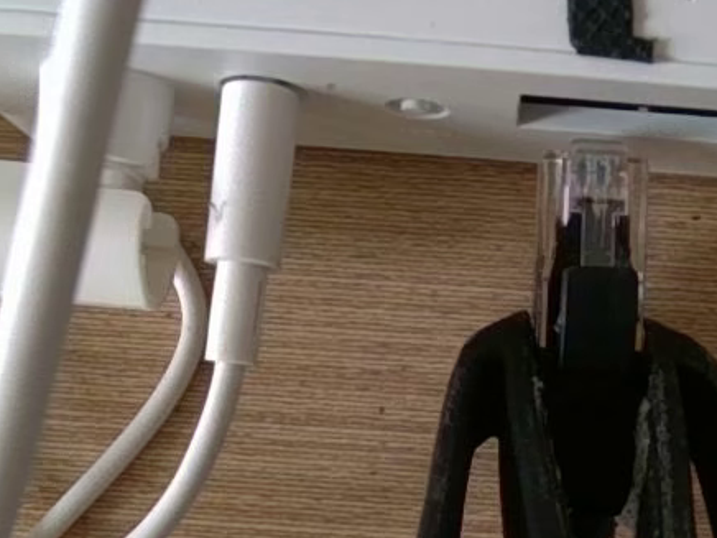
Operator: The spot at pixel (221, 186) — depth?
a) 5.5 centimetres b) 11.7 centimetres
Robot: b)
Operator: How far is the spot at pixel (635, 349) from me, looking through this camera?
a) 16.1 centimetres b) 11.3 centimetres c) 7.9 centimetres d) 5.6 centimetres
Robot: b)
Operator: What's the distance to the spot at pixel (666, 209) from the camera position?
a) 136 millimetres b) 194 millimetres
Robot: a)
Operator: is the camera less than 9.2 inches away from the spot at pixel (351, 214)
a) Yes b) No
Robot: a)
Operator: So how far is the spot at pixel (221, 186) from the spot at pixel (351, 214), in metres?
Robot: 0.028 metres.
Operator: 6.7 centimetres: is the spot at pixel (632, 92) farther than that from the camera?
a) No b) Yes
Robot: b)
